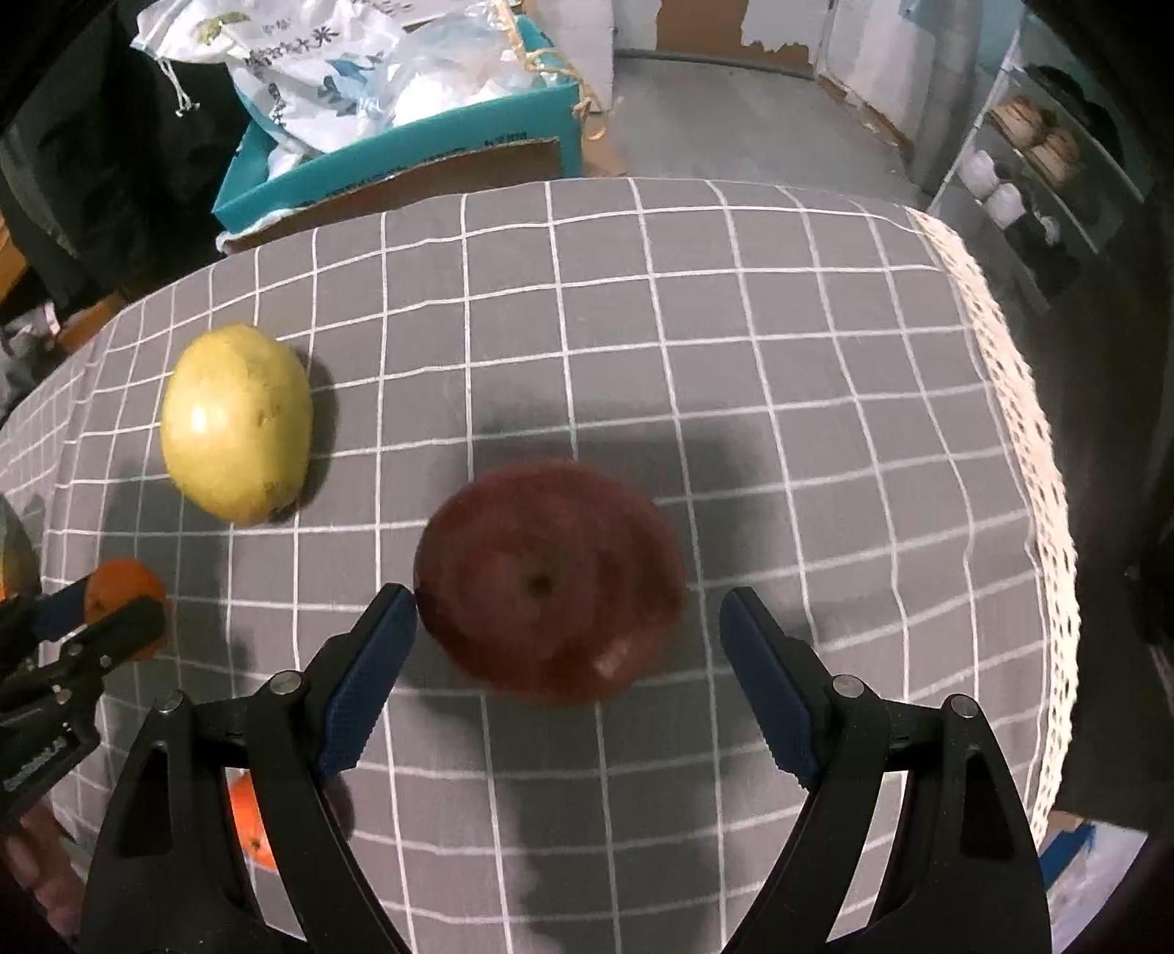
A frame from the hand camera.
How wide do my fingers need to spread to hold the large red apple, in centimetres?
6.6
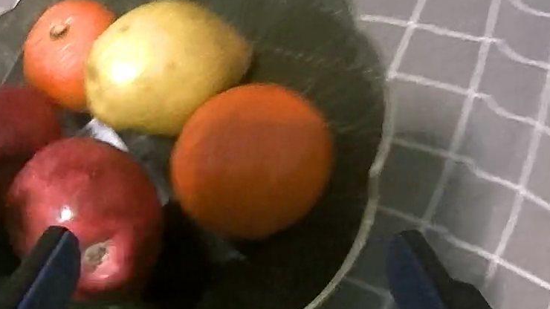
How wide do my fingers need to spread to hold the small orange at (253, 157), in centimetres?
6.0
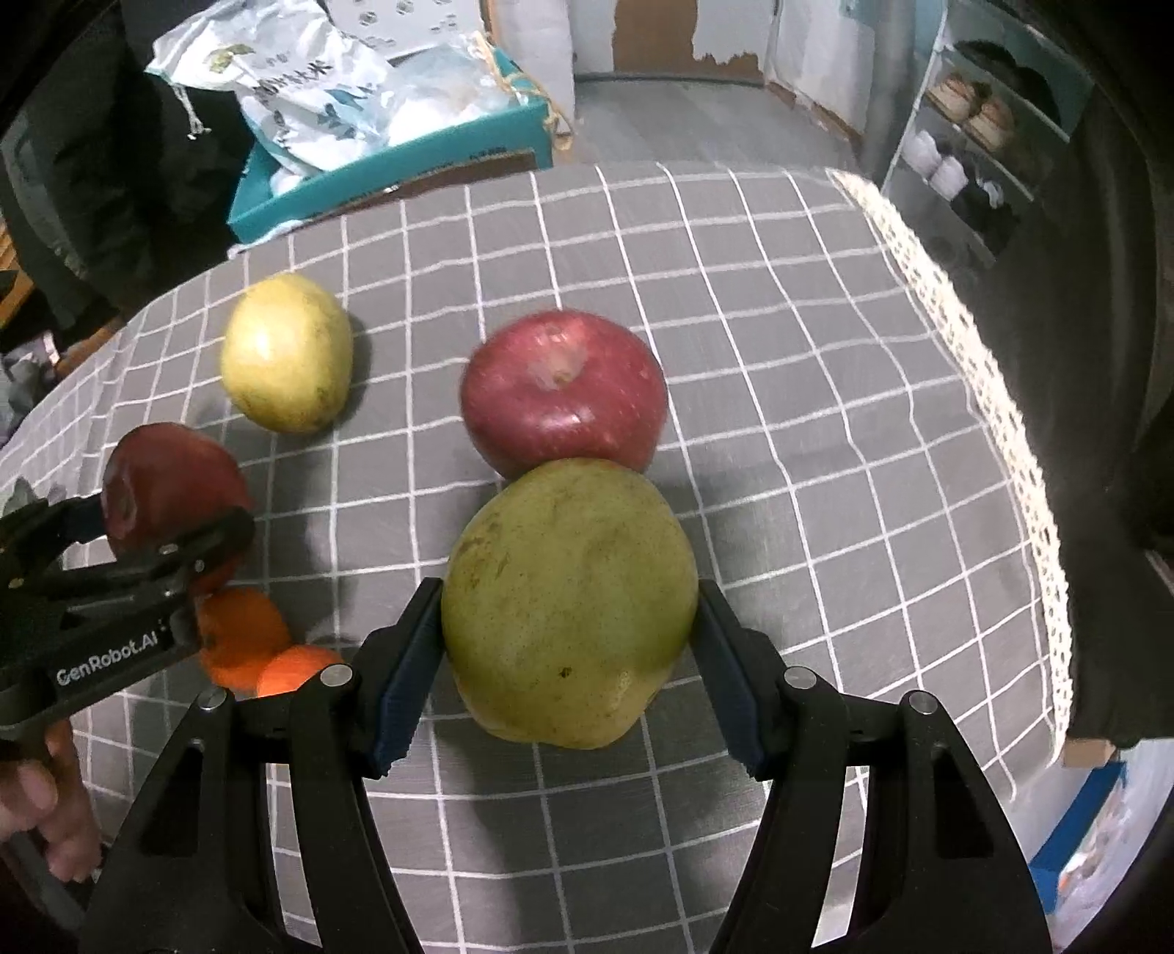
How wide do my fingers need to spread to hold the green pear at (569, 601), in centimetres?
5.9
